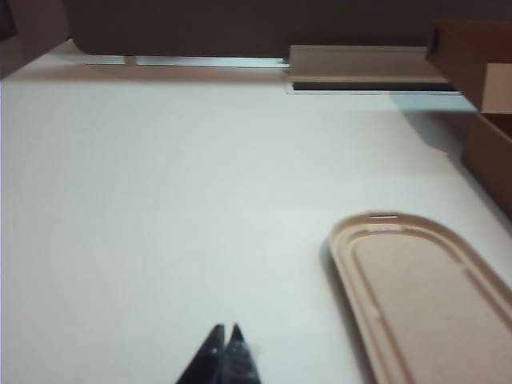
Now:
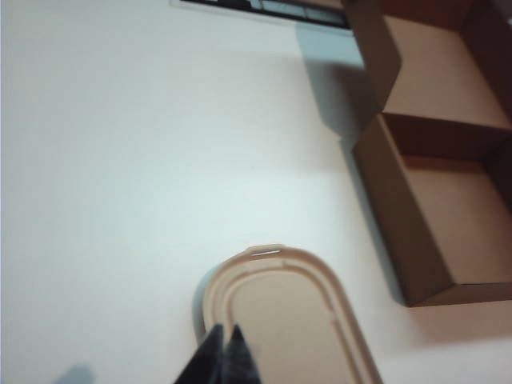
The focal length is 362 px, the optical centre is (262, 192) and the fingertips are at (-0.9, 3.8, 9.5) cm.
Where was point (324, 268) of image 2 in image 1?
[446, 231]
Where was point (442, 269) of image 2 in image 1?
out of view
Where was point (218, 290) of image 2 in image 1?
[341, 240]
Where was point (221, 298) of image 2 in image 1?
[345, 246]
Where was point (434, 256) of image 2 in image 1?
out of view
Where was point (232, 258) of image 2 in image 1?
[350, 215]
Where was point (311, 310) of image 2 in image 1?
[439, 261]
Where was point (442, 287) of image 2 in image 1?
out of view
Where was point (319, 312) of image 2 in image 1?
[447, 264]
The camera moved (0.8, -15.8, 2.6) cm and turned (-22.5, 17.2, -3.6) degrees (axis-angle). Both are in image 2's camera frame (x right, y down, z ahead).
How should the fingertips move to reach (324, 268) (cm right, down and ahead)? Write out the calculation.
In image 1: (446, 231)
Lens distortion: small
With the camera's turn undone = (446, 231) rotated by (22.5, -17.2, 3.6) degrees = (328, 96)
Parallax in y = 96 - 268 = -172 px
Pixels from centre = 96 - 192 = -96 px
Depth = (focal length · move down - pixels from centre · move ahead) / parallax = (362 · (-15.8) - (-96) · 2.6) / (-172) = (-5719.6 - (-249.6)) / (-172) = -5470 / (-172) = 31.8 cm
Right of the camera = (x - centre x) · depth / focal length = (324 - 262) · 31.8 / 362 = 5.4 cm
Down from the camera = (y - centre y) · depth / focal length = (268 - 192) · 31.8 / 362 = 6.7 cm
From the fingertips = (right, down, depth) - fingertips = (5.4, 6.7, 31.8) - (-0.9, 3.8, 9.5) = (6.3, 2.9, 22.3) cm
Between the fingers? no
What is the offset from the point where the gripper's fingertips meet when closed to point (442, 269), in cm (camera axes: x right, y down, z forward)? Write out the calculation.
In image 1: out of view, so can't triangulate
Depth by eye ≈ 29.3 cm
Right of the camera ≈ 14.4 cm
Down from the camera ≈ 6.1 cm
From the fingertips = (right, down, depth) - fingertips = (14.4, 6.1, 29.3) - (-0.9, 3.8, 9.5) = (15.3, 2.3, 19.8) cm
Between the fingers? no
